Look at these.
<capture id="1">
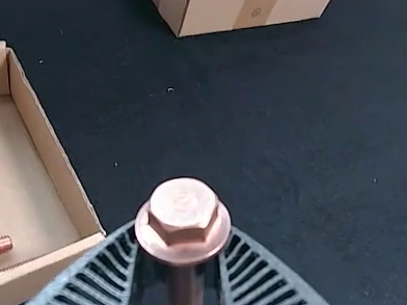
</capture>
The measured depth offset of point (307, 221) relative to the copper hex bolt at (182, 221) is 23.0 cm.
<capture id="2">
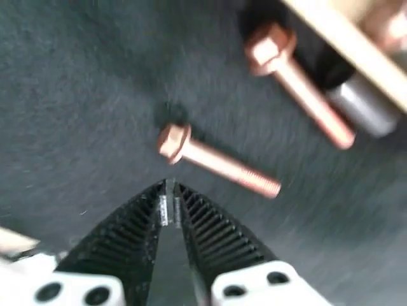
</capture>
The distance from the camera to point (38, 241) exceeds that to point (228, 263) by 14.8 cm.
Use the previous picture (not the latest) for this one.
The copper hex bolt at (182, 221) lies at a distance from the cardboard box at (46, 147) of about 22.5 cm.
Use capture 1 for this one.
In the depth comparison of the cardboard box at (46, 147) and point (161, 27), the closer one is the cardboard box at (46, 147).
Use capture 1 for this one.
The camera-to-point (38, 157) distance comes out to 32.0 cm.
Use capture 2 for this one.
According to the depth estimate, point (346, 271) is 19.4 cm from the camera.
